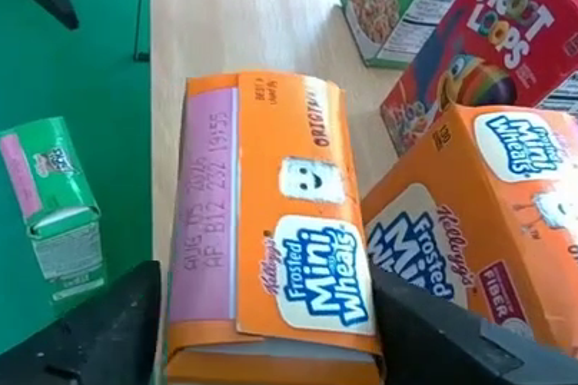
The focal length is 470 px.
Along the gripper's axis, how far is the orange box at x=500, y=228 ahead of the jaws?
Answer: 6 millimetres.
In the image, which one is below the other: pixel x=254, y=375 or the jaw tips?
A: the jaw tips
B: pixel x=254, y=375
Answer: B
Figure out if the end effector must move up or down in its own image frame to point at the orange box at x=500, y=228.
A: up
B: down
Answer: A
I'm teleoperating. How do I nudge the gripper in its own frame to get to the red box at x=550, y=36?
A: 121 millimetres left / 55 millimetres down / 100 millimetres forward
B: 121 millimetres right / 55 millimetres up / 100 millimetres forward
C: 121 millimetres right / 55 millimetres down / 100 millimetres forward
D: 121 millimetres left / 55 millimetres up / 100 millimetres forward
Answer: B
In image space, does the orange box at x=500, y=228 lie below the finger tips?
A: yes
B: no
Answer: B
